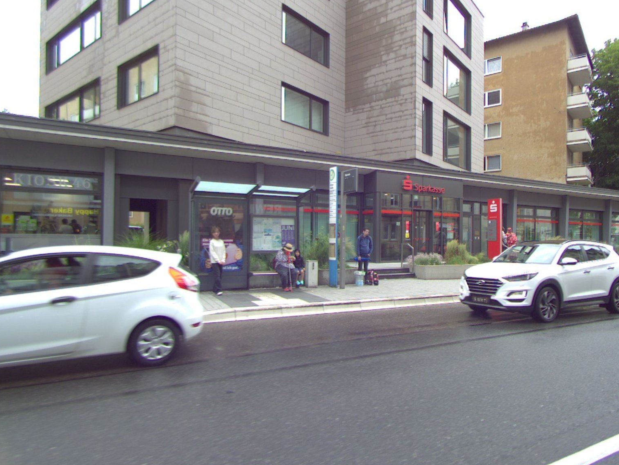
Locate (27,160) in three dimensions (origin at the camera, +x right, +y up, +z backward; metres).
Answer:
(-8.56, 2.11, -12.83)

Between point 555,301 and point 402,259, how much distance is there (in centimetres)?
1007

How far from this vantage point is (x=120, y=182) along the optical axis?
565 inches

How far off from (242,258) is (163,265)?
4756 millimetres

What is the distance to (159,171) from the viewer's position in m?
14.4

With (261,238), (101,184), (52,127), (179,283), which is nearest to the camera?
(179,283)

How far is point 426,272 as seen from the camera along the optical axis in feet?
47.2

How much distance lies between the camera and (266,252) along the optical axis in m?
12.7

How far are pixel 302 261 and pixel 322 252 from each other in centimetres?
201

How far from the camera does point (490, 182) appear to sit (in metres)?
21.3

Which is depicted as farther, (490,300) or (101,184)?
(101,184)

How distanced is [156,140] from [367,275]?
803 centimetres

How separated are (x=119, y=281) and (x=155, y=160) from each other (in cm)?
1029

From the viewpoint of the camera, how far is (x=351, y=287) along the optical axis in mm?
11346

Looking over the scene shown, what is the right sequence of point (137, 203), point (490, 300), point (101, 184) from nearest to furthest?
point (490, 300) < point (101, 184) < point (137, 203)

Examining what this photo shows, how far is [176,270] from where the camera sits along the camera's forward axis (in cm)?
533

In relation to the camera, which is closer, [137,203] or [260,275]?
[260,275]

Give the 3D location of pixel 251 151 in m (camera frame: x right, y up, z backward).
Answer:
(-2.09, 2.84, -14.83)

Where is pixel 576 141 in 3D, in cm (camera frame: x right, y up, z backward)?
(2101, 684, -3015)

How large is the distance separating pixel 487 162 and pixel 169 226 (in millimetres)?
28551

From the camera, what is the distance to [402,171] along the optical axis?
18.0 m

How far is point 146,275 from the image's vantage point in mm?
5761
